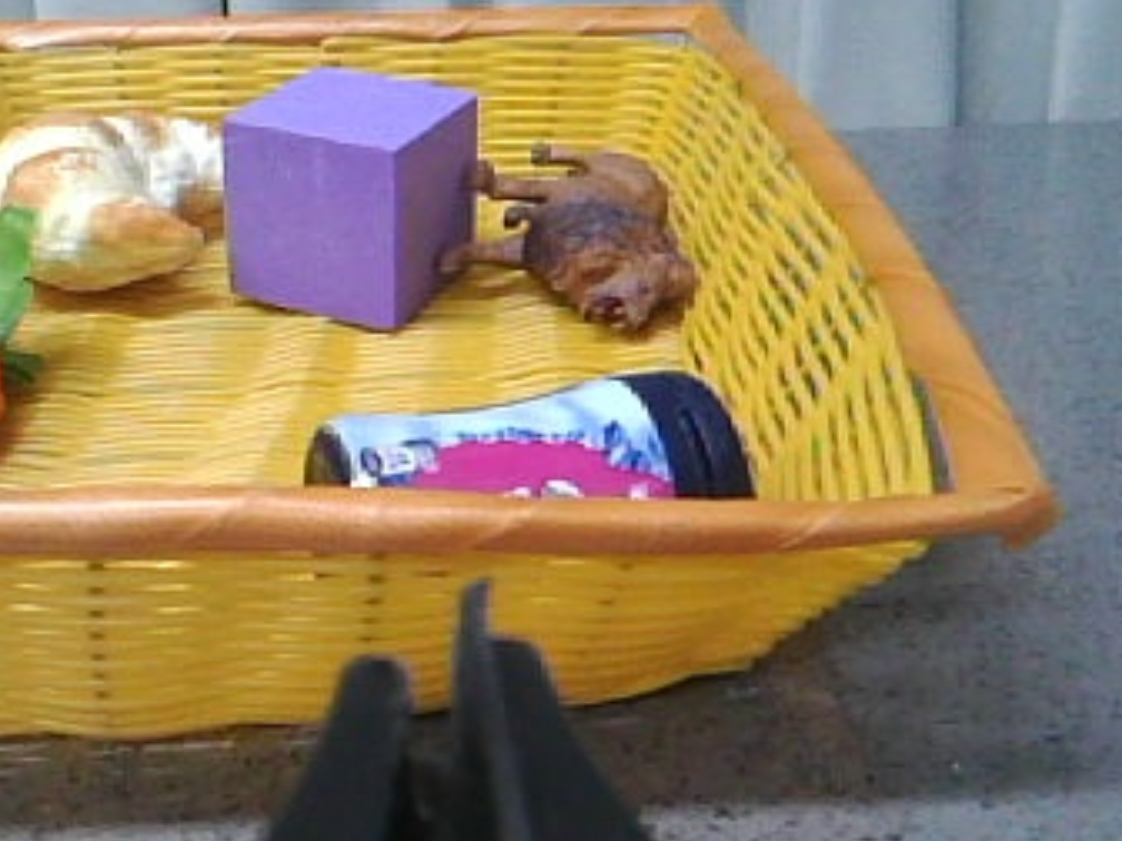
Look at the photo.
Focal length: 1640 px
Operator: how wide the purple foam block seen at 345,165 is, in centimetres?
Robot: Something like 7.7 centimetres.
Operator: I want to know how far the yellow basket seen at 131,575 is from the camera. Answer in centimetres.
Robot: Estimated at 26.1 centimetres.
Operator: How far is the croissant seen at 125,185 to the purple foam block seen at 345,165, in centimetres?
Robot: approx 8.3 centimetres
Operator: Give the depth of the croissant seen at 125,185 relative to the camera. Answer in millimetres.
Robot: Close to 519 millimetres.
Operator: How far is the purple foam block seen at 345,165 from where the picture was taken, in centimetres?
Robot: The camera is 47.7 centimetres from the purple foam block seen at 345,165.
